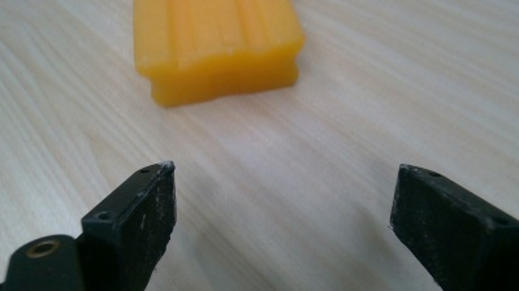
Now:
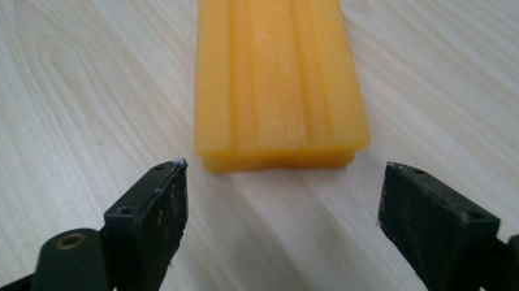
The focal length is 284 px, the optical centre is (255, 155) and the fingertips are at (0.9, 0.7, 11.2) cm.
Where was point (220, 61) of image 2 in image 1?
out of view
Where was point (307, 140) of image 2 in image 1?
[244, 42]
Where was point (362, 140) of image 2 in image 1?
[297, 40]
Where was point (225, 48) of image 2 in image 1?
out of view
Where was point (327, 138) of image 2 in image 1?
[262, 39]
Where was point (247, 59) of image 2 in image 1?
out of view
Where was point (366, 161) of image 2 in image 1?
[316, 79]
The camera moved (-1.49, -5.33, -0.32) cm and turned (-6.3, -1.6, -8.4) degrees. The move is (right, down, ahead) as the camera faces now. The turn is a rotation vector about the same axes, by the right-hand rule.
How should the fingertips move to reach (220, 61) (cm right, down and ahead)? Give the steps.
In image 1: out of view, so can't triangulate
Estimated depth ≈ 13.0 cm
Right of the camera = (x − centre x) × depth ÷ focal length = (220 − 255) × 13.0 ÷ 284 = -1.6 cm
Down from the camera = (y − centre y) × depth ÷ focal length = (61 − 155) × 13.0 ÷ 284 = -4.3 cm
From the fingertips = (right, down, depth) − fingertips = (-1.6, -4.3, 13.0) − (0.9, 0.7, 11.2) = (-2.5, -5.0, 1.8) cm
Between the fingers? no
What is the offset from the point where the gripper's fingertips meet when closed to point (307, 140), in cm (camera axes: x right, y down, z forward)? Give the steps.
In image 1: (244, 42)
Lens distortion: small
With the camera's turn undone = (244, 42) rotated by (6.3, 1.6, 8.4) degrees = (271, 4)
Shift in y = 4 − 140 = -136 px
Pixels from centre = 4 − 155 = -151 px
Depth = (focal length × move down − pixels from centre × move ahead) ÷ shift = (284 × (-5.33) − (-151) × (-0.32)) ÷ (-136) = (-1513.72 − 48.32) ÷ (-136) = -1562.04 ÷ (-136) = 11.5 cm
Right of the camera = (x − centre x) × depth ÷ focal length = (307 − 255) × 11.5 ÷ 284 = 2.1 cm
Down from the camera = (y − centre y) × depth ÷ focal length = (140 − 155) × 11.5 ÷ 284 = -0.6 cm
From the fingertips = (right, down, depth) − fingertips = (2.1, -0.6, 11.5) − (0.9, 0.7, 11.2) = (1.2, -1.3, 0.3) cm
Between the fingers? maybe
